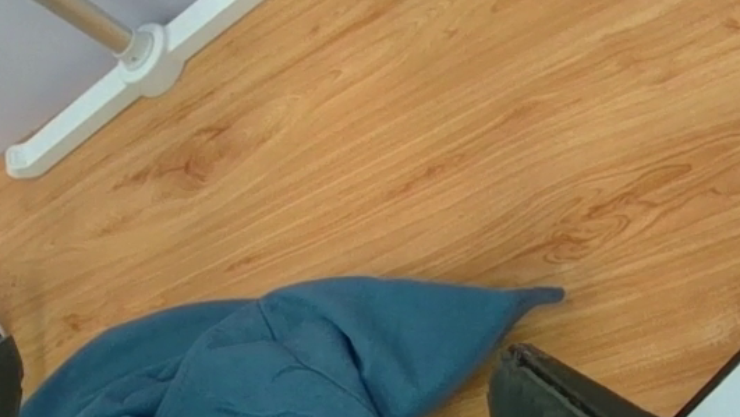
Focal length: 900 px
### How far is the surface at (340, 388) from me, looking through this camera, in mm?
461 millimeters.

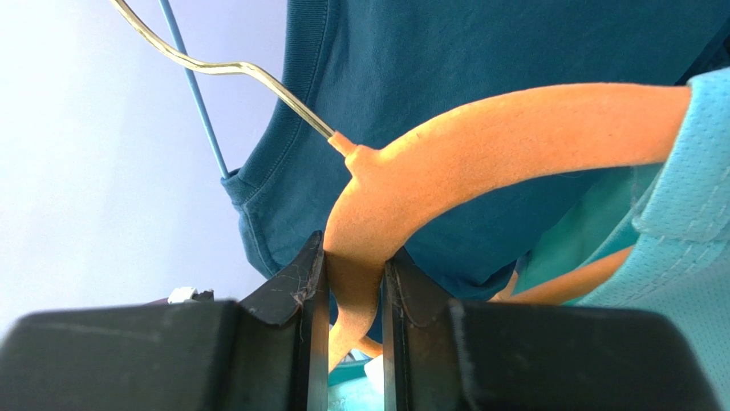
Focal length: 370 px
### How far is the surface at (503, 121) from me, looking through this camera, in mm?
90 millimeters.

